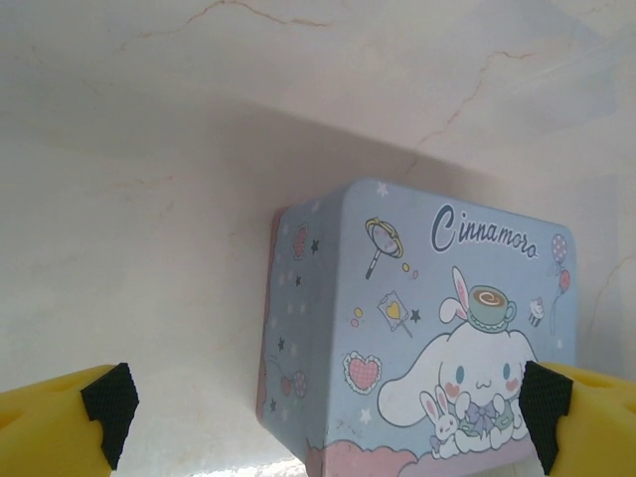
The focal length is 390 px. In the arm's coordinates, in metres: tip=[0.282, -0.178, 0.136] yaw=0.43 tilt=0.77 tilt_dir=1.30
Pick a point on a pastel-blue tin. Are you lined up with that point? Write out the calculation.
Pastel-blue tin: at (417, 288)
Where the gripper would land if lowered vertically: (196, 332)
Offset right in the image ≈ 0.075 m
Offset up in the image ≈ 0.020 m
Image right, in the arm's axes = (cos(yaw), sin(yaw)) = (cos(0.43), sin(0.43)) = (0.909, 0.417)
Image up, in the arm's axes = (-sin(yaw), cos(yaw)) = (-0.417, 0.909)
Move = offset right × image right + offset up × image up = 0.075 × (0.909, 0.417) + 0.020 × (-0.417, 0.909) = (0.060, 0.049) m
New position = tip + move = (0.282, -0.178) + (0.060, 0.049) = (0.342, -0.129) m
Length of the move = √(0.060² + 0.049²) = 0.077 m
Lined up (within 0.02 m)? 0.077 ≥ 0.02, so no
